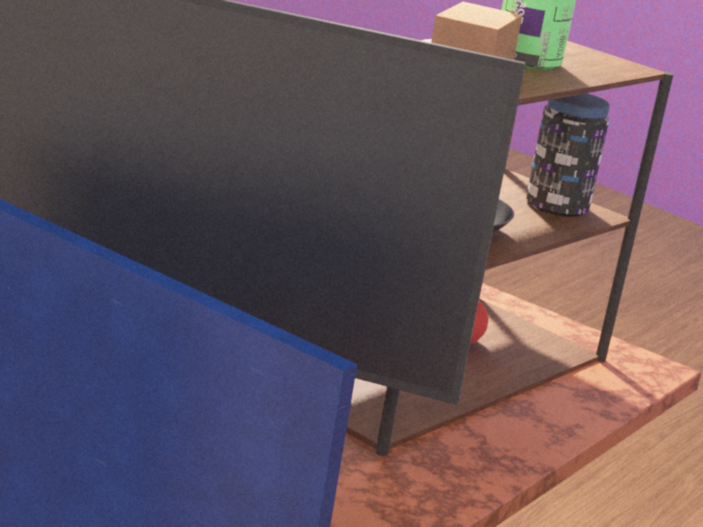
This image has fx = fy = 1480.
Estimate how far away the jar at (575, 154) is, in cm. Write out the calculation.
Real size ~ 8.4 cm
Edges: (536, 146), (600, 160)
Apparent size = sqrt((600 - 536)**2 + (160 - 146)**2) = 66 px
Depth = focal length * real size / apparent size = 1480 * 8.4 / 66 = 188.4 cm
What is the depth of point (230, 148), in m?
1.551
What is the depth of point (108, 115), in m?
1.576
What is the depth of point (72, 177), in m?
1.612
